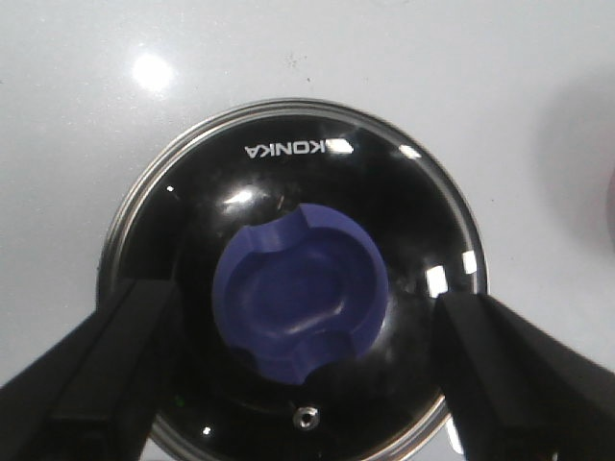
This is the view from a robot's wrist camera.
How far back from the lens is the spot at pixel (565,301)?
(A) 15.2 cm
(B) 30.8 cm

(B) 30.8 cm

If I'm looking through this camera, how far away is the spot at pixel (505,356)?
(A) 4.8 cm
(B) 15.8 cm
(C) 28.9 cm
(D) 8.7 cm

(D) 8.7 cm

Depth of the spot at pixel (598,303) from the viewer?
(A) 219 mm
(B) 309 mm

(B) 309 mm

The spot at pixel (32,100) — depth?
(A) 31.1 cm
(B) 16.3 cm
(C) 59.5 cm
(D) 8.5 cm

(A) 31.1 cm

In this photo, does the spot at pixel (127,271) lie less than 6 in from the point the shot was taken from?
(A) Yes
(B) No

(B) No

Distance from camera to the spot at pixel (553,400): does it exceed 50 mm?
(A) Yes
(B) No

(A) Yes

